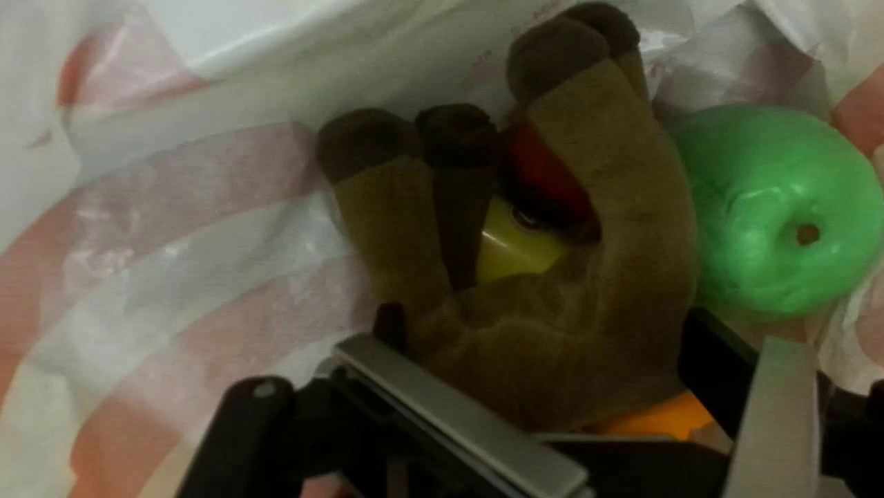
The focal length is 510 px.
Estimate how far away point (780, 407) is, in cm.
9.6
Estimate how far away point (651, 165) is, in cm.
13.6
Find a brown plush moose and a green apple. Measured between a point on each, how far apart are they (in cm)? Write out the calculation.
Brown plush moose: at (586, 303), depth ≈ 14.3 cm
Green apple: at (777, 215), depth ≈ 14.9 cm
Offset in the image plane ≈ 6.3 cm
Depth offset = 14.9 − 14.3 = 0.6 cm
Straight-line distance = √(offset in the image plane² + depth offset²) = √(6.3² + 0.6²) = 6.3 cm
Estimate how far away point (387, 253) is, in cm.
15.4
